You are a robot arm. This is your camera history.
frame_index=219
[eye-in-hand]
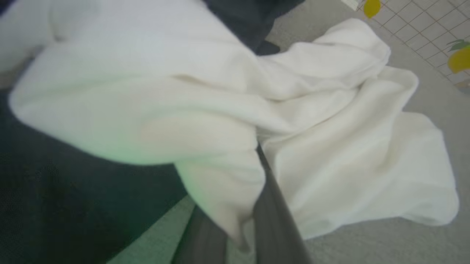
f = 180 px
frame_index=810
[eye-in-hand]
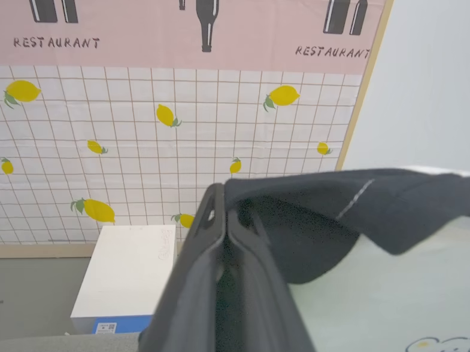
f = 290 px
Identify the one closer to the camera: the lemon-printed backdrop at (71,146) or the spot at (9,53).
The spot at (9,53)
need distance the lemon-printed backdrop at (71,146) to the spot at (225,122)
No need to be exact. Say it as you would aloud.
Thirty-eight centimetres
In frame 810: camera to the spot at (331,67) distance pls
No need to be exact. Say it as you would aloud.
Sixty-eight centimetres
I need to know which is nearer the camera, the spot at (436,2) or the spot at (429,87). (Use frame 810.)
The spot at (436,2)
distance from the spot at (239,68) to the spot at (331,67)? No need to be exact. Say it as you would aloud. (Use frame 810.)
Twenty-one centimetres
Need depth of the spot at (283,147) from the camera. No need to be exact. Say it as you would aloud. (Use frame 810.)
Seventy-eight centimetres
